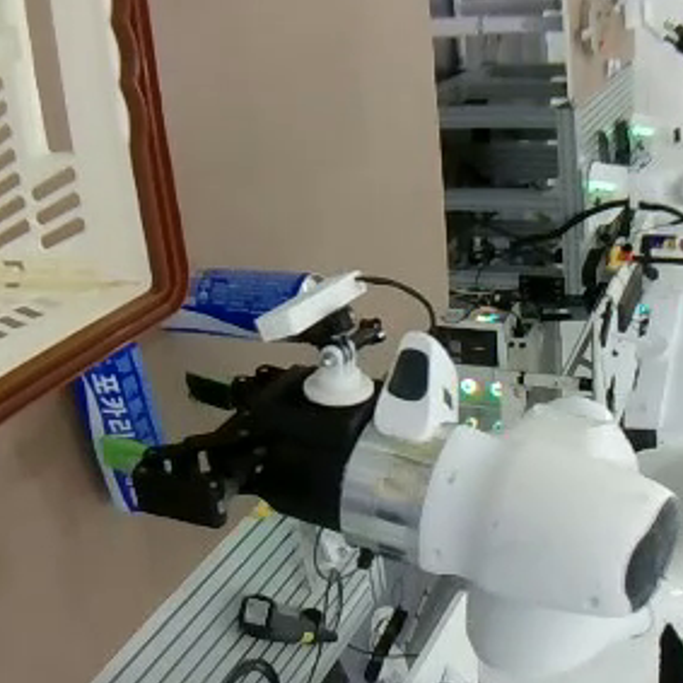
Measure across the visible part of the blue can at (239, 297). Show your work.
Physical size ≈ 4.9 cm
Endpoints: (238, 337), (241, 272)
Size in pixels = √((241 − 238)² + (337 − 272)²) = 65 px
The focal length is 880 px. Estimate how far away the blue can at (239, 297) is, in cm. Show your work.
Depth = focal length × physical size / size in pixels = 880 × 4.9 / 65 = 66.3 cm
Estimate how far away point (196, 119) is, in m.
0.66
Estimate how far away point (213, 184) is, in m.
0.69
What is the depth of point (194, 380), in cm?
60.7
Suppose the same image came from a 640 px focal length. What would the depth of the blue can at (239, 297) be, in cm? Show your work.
Depth = focal length × physical size / size in pixels = 640 × 4.9 / 65 = 48.2 cm
